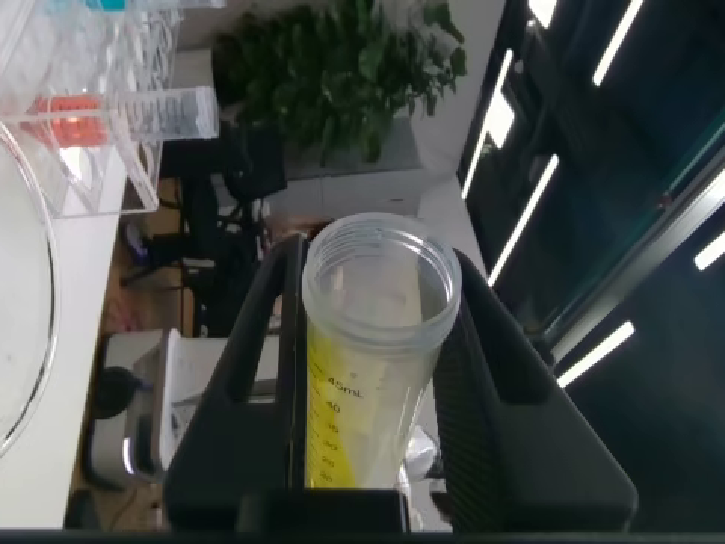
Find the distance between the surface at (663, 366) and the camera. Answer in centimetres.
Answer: 374.1
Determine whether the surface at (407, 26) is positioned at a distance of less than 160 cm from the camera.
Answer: nope
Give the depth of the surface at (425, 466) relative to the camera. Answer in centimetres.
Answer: 182.8
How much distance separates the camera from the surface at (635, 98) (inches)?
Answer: 142.4
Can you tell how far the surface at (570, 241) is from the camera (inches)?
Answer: 170.8
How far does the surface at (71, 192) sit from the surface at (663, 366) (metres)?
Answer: 4.240
